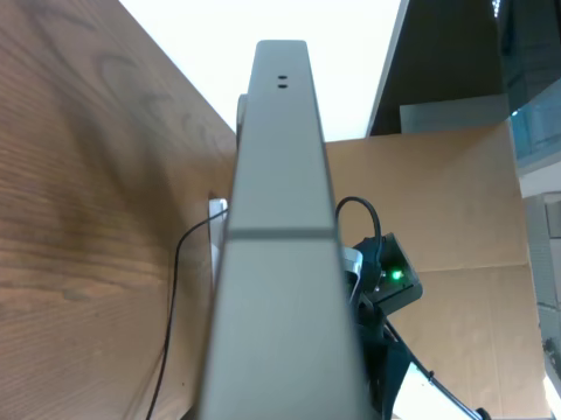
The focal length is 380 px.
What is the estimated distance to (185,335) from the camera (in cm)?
59.0

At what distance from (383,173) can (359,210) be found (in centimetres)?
13.2

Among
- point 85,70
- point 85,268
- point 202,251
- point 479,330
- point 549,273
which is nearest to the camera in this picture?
point 85,268

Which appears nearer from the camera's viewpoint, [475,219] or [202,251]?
[202,251]

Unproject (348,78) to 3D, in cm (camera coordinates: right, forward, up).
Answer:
(13.5, 74.5, 25.9)

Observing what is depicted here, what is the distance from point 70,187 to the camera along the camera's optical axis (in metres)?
0.35

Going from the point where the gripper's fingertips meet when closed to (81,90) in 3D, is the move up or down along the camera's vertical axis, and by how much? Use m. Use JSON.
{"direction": "up", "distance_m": 0.153}

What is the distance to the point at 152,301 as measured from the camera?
0.49m

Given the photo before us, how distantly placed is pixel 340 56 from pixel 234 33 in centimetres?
19.6

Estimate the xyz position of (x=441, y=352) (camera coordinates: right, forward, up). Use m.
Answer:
(0.456, 1.056, -0.406)

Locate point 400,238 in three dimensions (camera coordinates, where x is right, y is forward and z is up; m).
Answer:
(0.348, 1.091, -0.083)

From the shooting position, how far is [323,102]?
0.85m

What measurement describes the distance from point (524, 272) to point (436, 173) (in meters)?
0.36

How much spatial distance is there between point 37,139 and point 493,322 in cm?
113.9

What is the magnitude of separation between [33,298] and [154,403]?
0.823 feet

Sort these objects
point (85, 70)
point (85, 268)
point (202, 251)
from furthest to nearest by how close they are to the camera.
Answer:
point (202, 251) → point (85, 70) → point (85, 268)

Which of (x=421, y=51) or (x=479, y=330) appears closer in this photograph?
(x=421, y=51)

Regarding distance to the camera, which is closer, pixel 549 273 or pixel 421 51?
pixel 421 51

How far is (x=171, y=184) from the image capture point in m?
0.58

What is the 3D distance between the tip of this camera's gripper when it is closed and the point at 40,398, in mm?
302

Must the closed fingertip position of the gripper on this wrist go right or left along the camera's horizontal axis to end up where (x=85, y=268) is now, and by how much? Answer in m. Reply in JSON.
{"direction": "left", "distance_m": 0.188}

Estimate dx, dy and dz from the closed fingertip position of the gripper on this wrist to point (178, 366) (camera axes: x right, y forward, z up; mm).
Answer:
(-150, 457, -194)

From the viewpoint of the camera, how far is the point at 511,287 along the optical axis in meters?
1.03

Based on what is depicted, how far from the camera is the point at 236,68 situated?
2.189ft

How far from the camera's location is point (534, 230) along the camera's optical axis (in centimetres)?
321.4

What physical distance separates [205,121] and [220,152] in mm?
112

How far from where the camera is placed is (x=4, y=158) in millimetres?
285
